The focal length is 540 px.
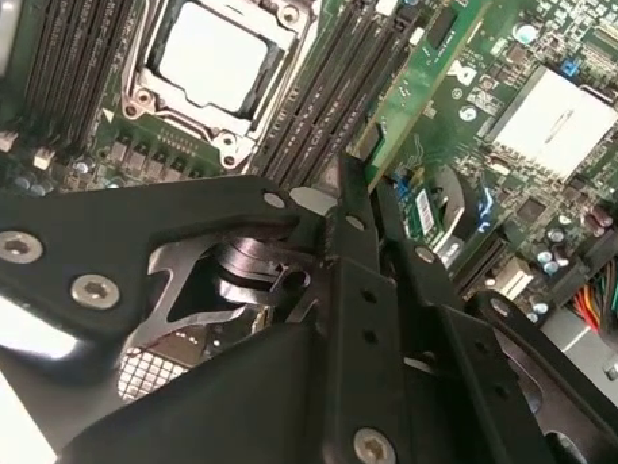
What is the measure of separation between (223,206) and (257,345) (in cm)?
3.4

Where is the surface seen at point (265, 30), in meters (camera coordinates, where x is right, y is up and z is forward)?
(-0.020, 0.092, 0.241)

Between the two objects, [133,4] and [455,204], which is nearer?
[455,204]

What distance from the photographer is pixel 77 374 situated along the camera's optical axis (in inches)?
2.86

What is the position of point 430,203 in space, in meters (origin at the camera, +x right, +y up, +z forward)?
(0.054, 0.013, 0.238)

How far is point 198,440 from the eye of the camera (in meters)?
0.065

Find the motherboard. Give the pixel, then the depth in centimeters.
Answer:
[592, 18], 23.3 centimeters

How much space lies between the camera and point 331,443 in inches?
2.53

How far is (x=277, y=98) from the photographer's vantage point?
261mm

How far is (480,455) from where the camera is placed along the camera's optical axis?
0.249 feet

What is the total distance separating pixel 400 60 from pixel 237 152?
0.312 feet

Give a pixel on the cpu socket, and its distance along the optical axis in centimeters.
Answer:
(215,46), 24.7 centimeters

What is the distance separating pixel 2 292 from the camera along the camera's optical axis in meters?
0.068

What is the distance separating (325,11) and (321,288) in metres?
0.179

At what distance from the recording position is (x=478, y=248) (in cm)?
29.9

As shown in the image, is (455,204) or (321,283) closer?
(321,283)

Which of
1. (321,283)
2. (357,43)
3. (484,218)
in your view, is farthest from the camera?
(484,218)

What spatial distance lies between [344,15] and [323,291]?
6.98 inches

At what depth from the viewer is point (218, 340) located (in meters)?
0.327
